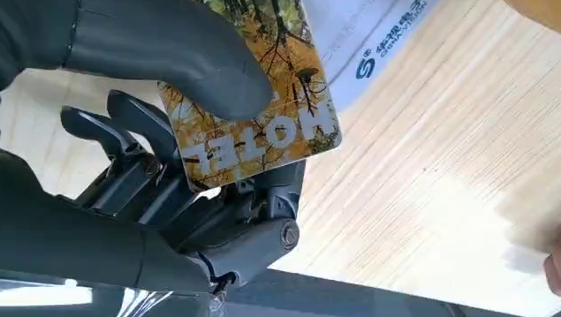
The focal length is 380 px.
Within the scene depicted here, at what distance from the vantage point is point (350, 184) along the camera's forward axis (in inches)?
9.26

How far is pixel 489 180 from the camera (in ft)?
0.908

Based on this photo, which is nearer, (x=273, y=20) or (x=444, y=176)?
(x=273, y=20)

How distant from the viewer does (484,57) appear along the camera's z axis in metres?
0.200

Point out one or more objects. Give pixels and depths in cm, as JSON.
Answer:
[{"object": "autumn-leaf printed HOTEL card", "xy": [297, 94], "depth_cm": 11.9}]

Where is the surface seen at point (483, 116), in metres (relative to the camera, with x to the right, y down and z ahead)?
(0.120, -0.025, 0.229)

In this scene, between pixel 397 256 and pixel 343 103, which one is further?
pixel 397 256

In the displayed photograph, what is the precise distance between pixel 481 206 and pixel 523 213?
0.169 feet

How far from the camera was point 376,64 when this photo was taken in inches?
7.15

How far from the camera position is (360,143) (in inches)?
8.42

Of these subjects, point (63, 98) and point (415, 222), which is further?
point (415, 222)

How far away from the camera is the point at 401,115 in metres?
0.209

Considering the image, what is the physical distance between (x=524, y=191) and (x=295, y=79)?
0.260 m

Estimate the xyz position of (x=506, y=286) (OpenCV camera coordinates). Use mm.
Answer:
(234, 133, 407)

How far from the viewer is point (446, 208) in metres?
0.286

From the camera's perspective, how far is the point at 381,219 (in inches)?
10.66

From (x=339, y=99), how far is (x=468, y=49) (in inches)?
2.77

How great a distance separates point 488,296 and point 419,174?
0.249 meters
